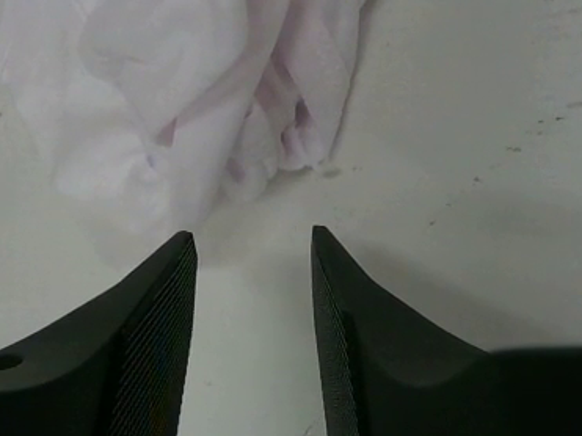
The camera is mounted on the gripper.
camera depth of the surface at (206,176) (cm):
17.0
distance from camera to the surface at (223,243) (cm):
21.1
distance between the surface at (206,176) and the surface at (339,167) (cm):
4.0
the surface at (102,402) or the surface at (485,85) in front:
surface at (102,402)
